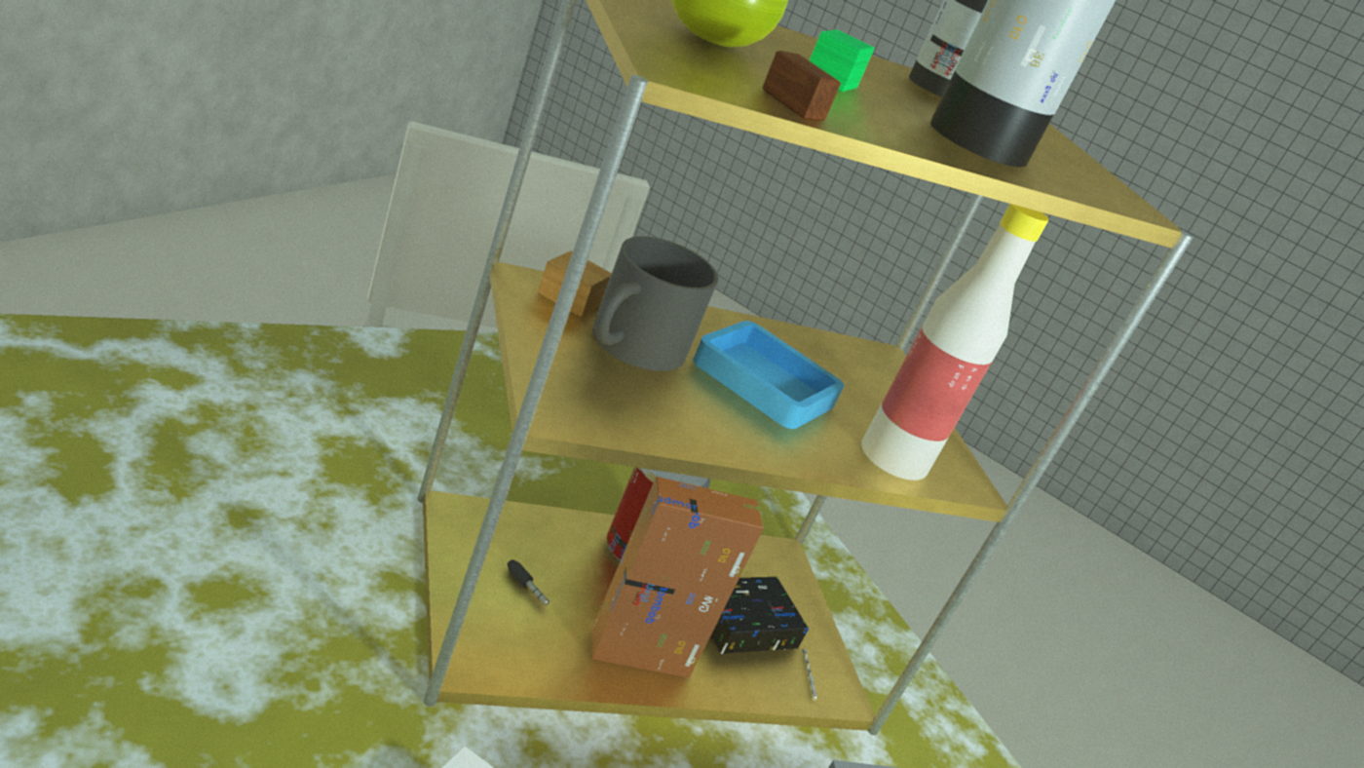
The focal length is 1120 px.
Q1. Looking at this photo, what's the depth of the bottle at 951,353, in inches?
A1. 33.5 inches

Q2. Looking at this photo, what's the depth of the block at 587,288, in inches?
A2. 36.7 inches

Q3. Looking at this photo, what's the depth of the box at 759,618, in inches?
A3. 42.1 inches

